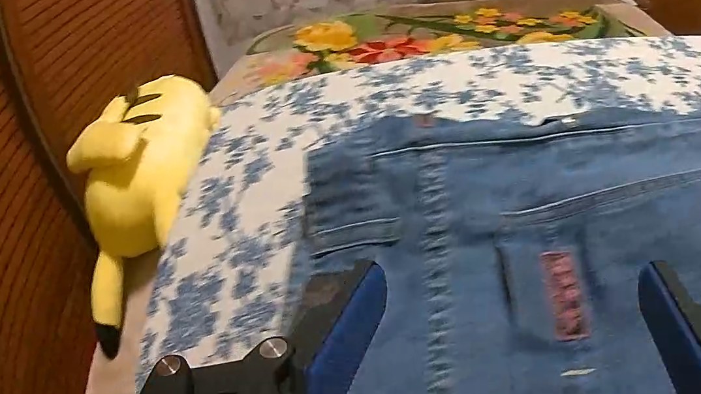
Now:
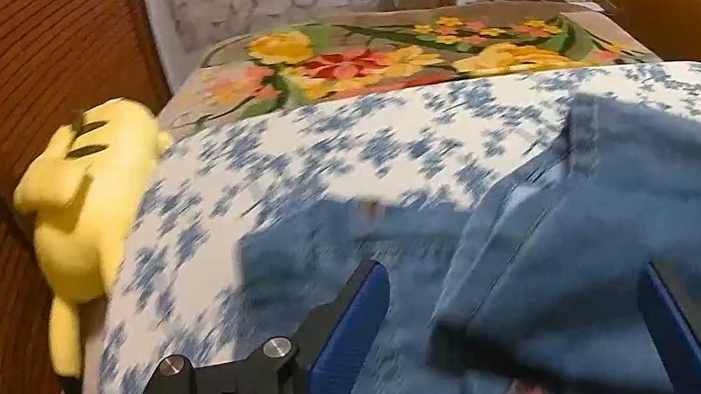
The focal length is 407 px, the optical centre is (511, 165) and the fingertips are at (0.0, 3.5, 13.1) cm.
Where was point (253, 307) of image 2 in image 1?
[318, 209]
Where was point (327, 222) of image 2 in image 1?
[387, 132]
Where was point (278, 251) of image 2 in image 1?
[343, 156]
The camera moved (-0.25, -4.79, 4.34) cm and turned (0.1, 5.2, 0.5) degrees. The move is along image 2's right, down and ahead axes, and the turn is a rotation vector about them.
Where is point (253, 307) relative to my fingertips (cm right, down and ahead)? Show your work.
Same point in image 1: (318, 209)
Lens distortion: too large to triangulate
Depth by eye ≈ 16.1 cm
Right of the camera ≈ -12.7 cm
Down from the camera ≈ 7.0 cm
From the fingertips = (right, down, depth) - fingertips = (-12.7, 7.0, 16.1) - (0.0, 3.5, 13.1) = (-12.7, 3.5, 3.0) cm
Between the fingers? no
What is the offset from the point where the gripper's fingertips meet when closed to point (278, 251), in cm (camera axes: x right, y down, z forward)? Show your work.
Same point in image 1: (343, 156)
Lens distortion: too large to triangulate
Depth by eye ≈ 18.0 cm
Right of the camera ≈ -11.9 cm
Down from the camera ≈ 4.4 cm
From the fingertips = (right, down, depth) - fingertips = (-11.9, 4.4, 18.0) - (0.0, 3.5, 13.1) = (-11.9, 0.9, 4.9) cm
Between the fingers? no
